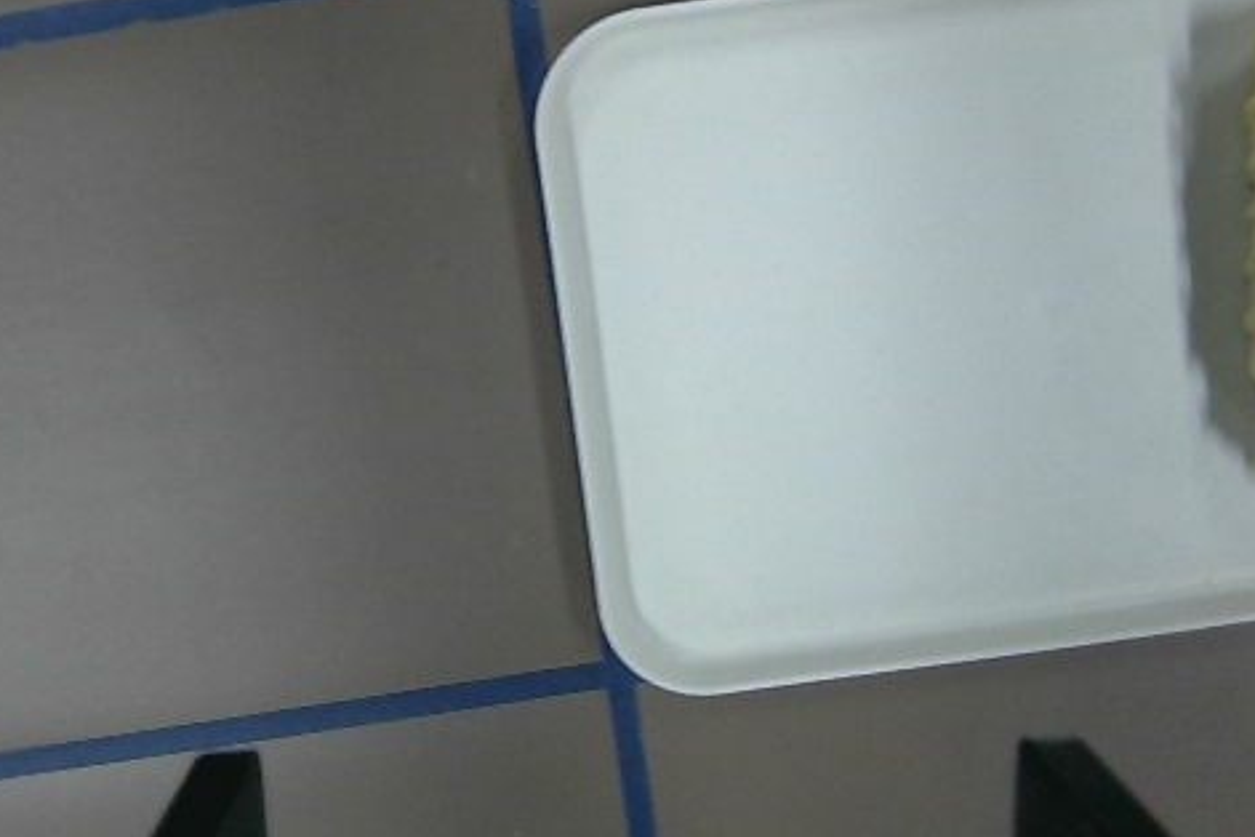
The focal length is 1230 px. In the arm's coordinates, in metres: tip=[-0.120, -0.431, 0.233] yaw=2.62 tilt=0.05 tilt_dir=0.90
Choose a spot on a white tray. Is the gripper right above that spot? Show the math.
White tray: pixel (899, 233)
Spot straight below the gripper: (586, 401)
Error right in the image ≈ 0.099 m
Error up in the image ≈ 0.052 m
Image right, in the arm's axes = (cos(yaw), sin(yaw)) = (cos(2.62), sin(2.62)) = (-0.867, 0.498)
Image up, in the arm's axes = (-sin(yaw), cos(yaw)) = (-0.498, -0.867)
Move = error right × image right + error up × image up = 0.099 × (-0.867, 0.498) + 0.052 × (-0.498, -0.867) = (-0.112, 0.004) m
Target = tip + move = (-0.120, -0.431) + (-0.112, 0.004) = (-0.232, -0.427) m
Distance to move = √((-0.112)² + 0.004²) = 0.112 m
Lined up (within 0.02 m)? 0.112 ≥ 0.02, so no
